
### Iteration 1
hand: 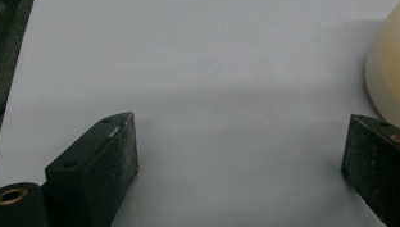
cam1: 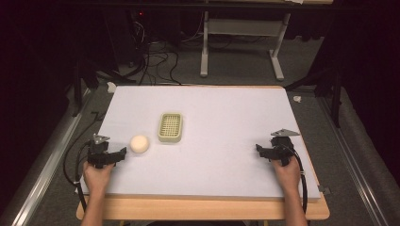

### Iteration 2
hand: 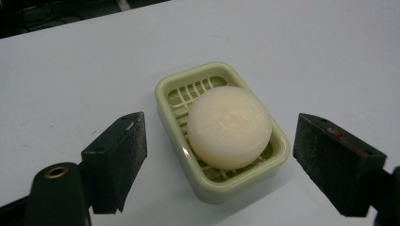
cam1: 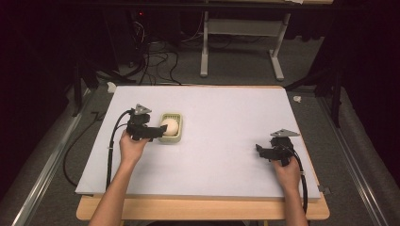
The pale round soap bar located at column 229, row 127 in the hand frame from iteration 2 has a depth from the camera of 150 millimeters.
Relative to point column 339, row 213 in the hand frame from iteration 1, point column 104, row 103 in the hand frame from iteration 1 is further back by 25 millimeters.
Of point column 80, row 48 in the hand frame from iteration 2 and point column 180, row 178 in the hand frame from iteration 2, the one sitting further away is point column 80, row 48 in the hand frame from iteration 2.
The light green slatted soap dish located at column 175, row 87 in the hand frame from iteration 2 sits 204 millimeters from the camera.
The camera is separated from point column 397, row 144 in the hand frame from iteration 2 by 208 millimeters.
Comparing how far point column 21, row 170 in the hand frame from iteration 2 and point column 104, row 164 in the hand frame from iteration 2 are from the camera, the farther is point column 21, row 170 in the hand frame from iteration 2.
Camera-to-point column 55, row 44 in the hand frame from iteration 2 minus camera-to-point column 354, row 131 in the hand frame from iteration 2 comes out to 48 millimeters.
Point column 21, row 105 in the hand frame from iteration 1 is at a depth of 119 millimeters.
